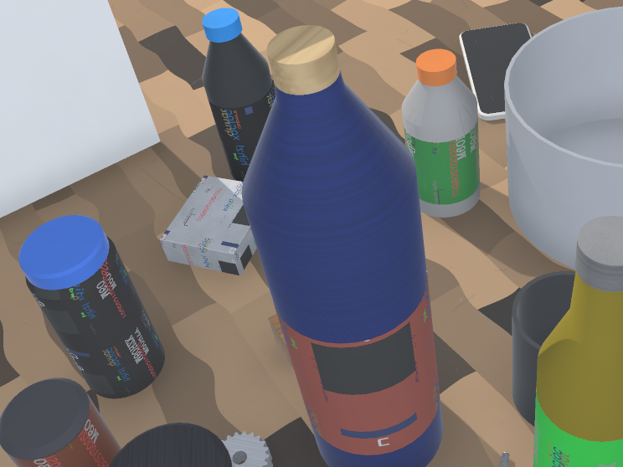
What's nearer the camera in this picture, the box at (212, 228) or the bottle at (346, 265)? Answer in a sentence. Of the box at (212, 228) and the bottle at (346, 265), the one in front from the camera's view is the bottle.
What's the depth of the gear at (252, 458) in this frame? Answer in a sentence. The gear at (252, 458) is at a depth of 22.4 in.
Would you say pixel (280, 56) is behind pixel (446, 279), depth-wise, from the camera's view? no
I'd like to know which is nearer the camera: pixel (529, 30) or pixel (96, 279). Answer in a sentence. Looking at pixel (529, 30) and pixel (96, 279), what sits nearer the lens is pixel (96, 279).
How far is pixel (234, 444) from me, looking through this camera? Answer in a sentence. Pixel (234, 444) is at a depth of 22.8 in.
what depth is pixel (55, 285) at
Answer in a sentence. The camera sees pixel (55, 285) at a depth of 21.5 in.
Depth to pixel (93, 436), please. Answer in a sentence. Pixel (93, 436) has a depth from the camera of 18.9 in.
